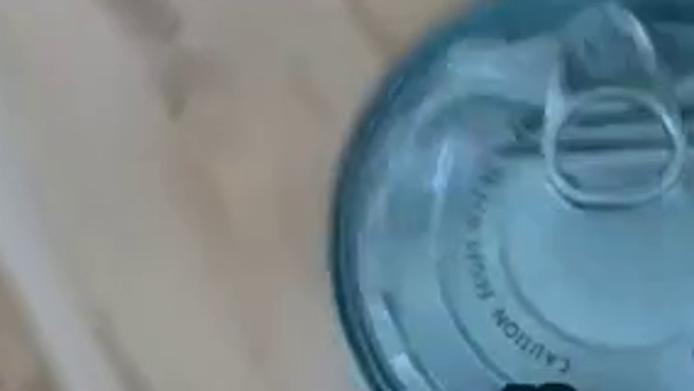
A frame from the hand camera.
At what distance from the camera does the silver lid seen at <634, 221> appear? 122 mm.
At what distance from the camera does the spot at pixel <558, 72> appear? 126 mm.
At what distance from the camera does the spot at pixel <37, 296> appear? 149 mm.
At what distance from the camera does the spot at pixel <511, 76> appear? 128 mm.
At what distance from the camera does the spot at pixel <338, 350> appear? 134 mm.
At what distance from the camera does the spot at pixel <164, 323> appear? 142 mm.
